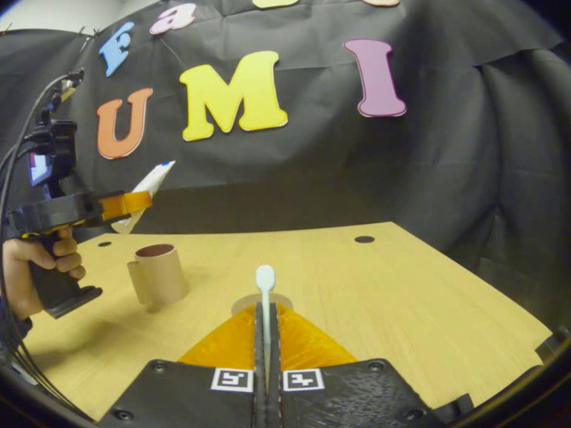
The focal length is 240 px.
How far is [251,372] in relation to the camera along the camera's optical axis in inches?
2.70

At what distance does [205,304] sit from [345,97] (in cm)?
67.6

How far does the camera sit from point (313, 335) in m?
0.104

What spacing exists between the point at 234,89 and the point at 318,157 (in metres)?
0.368

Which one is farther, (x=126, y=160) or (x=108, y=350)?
(x=126, y=160)

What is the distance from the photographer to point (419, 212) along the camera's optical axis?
66.6 cm

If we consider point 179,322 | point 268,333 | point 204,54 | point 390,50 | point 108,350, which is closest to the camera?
point 268,333

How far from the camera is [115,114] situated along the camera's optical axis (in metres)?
0.722

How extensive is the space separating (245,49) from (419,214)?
84.4 centimetres

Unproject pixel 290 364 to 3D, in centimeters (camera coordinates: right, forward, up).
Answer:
(0.3, 8.0, -7.1)

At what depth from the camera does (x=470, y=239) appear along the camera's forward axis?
642mm

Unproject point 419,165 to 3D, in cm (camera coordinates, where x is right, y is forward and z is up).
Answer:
(40.8, 62.5, 16.1)

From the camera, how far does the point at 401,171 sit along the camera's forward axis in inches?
25.32

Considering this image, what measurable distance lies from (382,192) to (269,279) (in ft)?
2.018

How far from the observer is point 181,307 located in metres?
0.324

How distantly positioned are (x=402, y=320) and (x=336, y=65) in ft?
2.434

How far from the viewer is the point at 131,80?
687 millimetres

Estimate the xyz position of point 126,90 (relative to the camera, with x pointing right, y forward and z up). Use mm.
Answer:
(-659, 697, 584)

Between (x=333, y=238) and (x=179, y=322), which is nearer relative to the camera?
(x=179, y=322)

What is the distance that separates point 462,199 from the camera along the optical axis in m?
0.617

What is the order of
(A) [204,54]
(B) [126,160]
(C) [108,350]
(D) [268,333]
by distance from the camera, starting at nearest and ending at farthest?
(D) [268,333] < (C) [108,350] < (A) [204,54] < (B) [126,160]

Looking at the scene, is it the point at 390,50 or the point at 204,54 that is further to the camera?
the point at 204,54

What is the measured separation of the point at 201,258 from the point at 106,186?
0.638 meters
